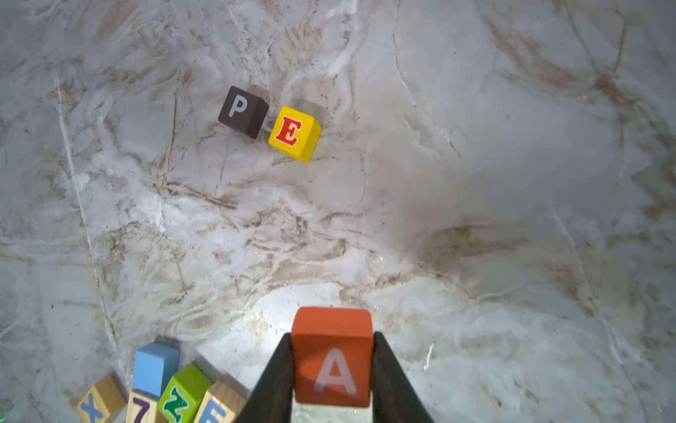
A scanner reads this picture one horizontal line at a time, beginning with the bottom line. Which of the dark block @ (245, 108) or the blue block @ (156, 366) does it reach first? -> The blue block
If only the left half of the picture were kept, would the blue block @ (156, 366) be cropped out? -> No
